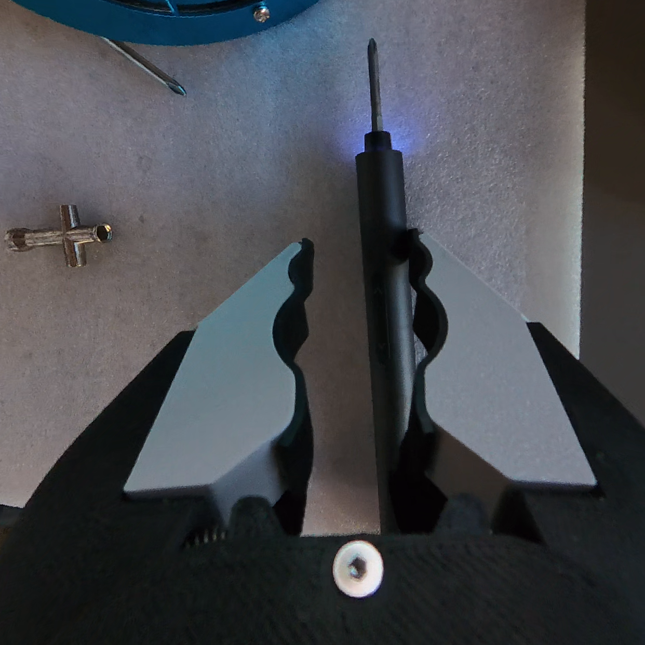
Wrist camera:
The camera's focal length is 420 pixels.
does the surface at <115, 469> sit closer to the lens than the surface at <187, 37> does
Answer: yes
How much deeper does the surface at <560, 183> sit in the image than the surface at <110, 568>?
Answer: About 6.9 centimeters further away.
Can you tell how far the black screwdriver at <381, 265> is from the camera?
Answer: Somewhere near 13.9 centimeters.
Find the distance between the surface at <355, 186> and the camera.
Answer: That's 15.1 centimeters.
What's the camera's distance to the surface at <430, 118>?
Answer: I'd say 13.9 centimeters.
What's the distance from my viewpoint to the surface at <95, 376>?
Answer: The surface at <95, 376> sits about 20.3 centimeters away.
